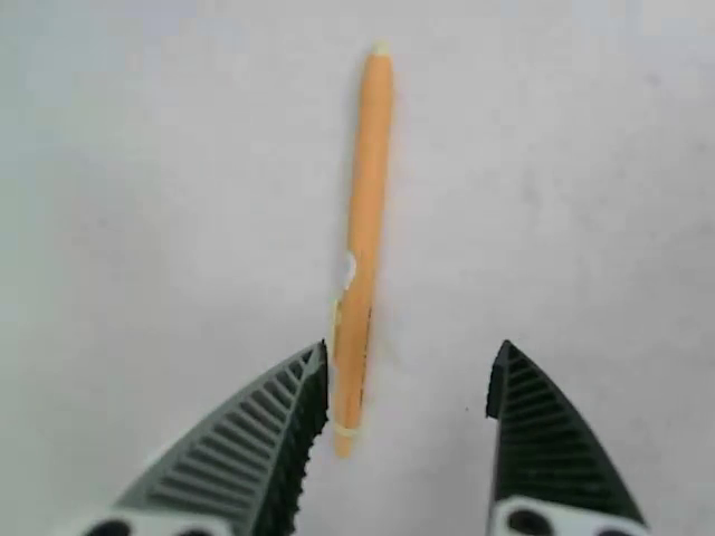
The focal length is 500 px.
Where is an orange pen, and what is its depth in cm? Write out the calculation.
Location: (364, 212)
Edge pixels: (338, 454), (382, 46)
Size in the image = √((382 - 338)² + (454 - 46)²) = 410 px
Physical size ≈ 15.1 cm
Depth = focal length × physical size / size in the image = 500 × 15.1 / 410 = 18.4 cm
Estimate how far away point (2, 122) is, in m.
0.21
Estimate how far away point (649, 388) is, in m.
0.17
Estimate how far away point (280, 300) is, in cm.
19.4
